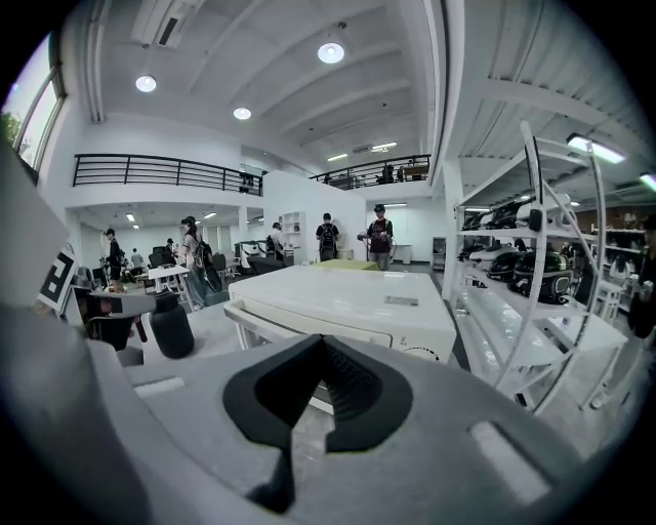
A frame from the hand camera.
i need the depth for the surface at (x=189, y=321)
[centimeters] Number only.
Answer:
58
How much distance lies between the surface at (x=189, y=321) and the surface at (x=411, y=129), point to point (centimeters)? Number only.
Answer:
691
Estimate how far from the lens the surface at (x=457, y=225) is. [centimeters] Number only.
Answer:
197
